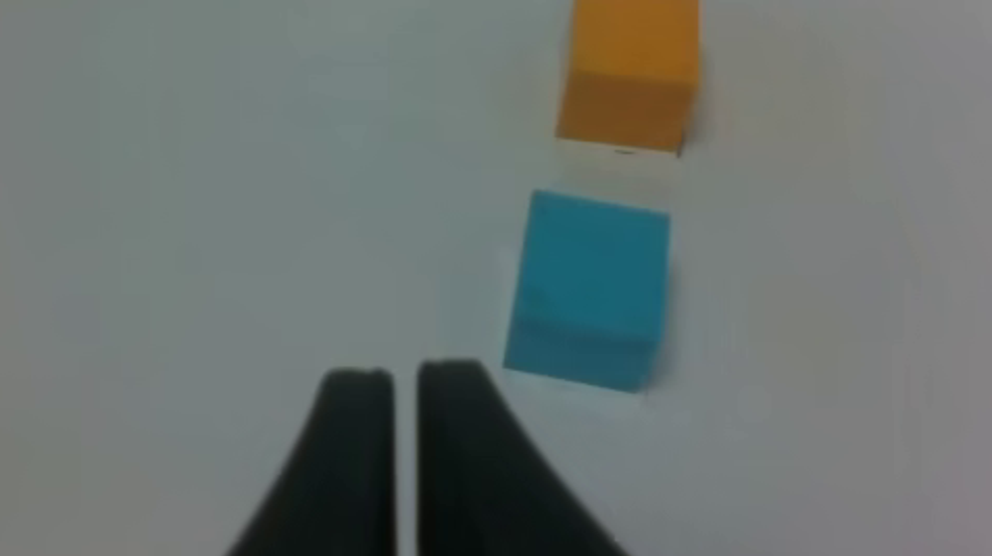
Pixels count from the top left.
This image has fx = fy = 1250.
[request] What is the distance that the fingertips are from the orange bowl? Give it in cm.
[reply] This photo doesn't show any orange bowl.
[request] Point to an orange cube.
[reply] column 630, row 59
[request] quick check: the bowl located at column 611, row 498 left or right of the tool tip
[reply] I can't spot any bowl.
